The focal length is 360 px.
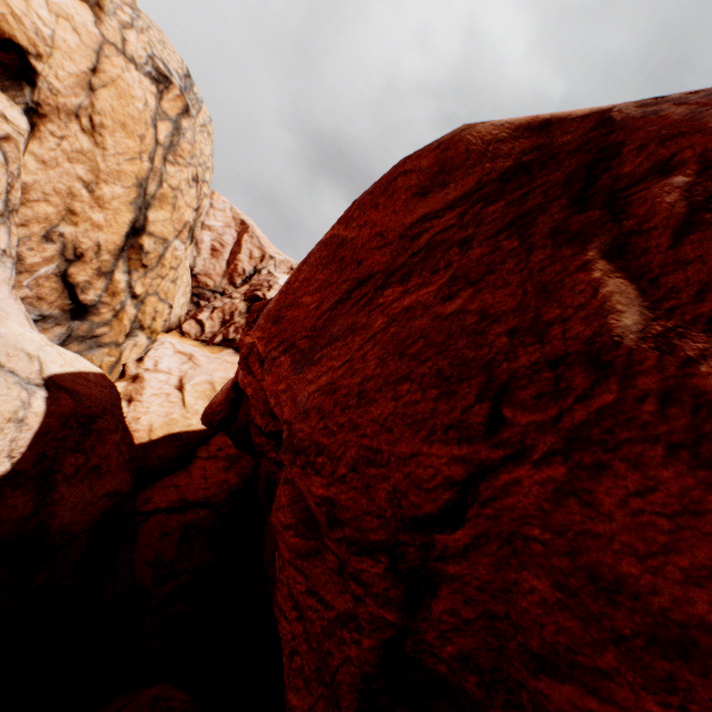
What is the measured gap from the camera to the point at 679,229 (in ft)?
10.8

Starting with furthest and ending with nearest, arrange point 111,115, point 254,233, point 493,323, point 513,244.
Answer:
point 254,233, point 111,115, point 513,244, point 493,323

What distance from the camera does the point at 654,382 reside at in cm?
271

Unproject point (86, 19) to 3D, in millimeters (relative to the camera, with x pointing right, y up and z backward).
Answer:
(-10728, 13382, -14156)

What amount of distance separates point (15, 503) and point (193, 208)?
22735 mm

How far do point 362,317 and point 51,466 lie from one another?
6.32 m

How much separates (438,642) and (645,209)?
187 inches

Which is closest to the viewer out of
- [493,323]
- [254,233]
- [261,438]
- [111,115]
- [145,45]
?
[493,323]

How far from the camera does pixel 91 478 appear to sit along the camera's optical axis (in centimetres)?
717

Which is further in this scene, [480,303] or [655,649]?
[480,303]

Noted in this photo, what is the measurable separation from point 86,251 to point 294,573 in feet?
62.6

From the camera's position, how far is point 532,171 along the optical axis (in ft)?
15.4

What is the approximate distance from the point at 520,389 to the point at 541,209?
2325 millimetres

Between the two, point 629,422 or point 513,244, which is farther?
point 513,244

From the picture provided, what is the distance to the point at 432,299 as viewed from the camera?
170 inches

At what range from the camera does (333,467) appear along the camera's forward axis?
13.9ft

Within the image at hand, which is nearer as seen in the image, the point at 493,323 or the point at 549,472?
the point at 549,472

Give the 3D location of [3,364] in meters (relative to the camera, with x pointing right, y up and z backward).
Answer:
(-5.55, -0.13, -5.61)

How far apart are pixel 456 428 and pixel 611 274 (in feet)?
6.67

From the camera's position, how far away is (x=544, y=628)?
2936 mm

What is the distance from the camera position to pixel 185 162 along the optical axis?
21.1 metres

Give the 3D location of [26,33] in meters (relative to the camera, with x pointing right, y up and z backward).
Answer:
(-11.22, 10.96, -12.11)

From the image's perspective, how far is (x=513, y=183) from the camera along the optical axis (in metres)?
4.74
